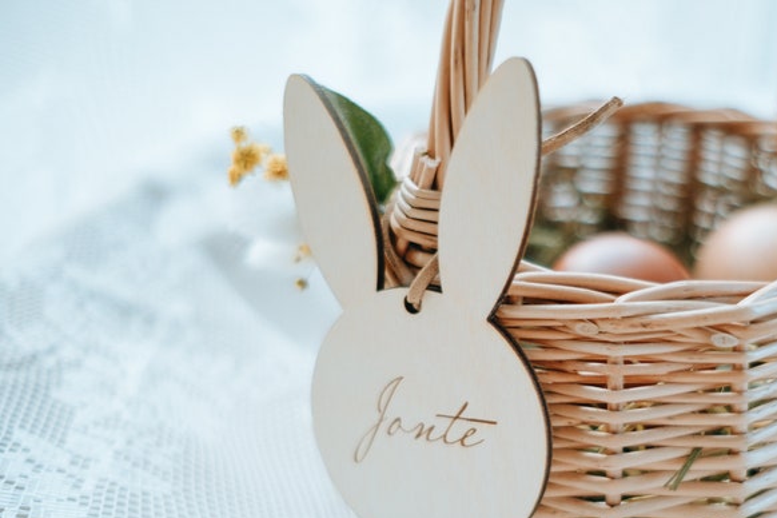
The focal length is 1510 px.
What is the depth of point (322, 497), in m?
0.557
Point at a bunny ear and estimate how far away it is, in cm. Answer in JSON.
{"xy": [491, 190], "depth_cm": 42.6}
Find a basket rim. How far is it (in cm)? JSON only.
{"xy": [734, 294], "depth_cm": 44.8}
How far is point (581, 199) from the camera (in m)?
0.674
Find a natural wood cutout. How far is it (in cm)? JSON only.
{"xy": [437, 359], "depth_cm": 44.9}
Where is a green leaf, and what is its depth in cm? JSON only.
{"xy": [367, 143], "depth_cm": 50.3}
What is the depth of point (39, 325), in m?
0.586
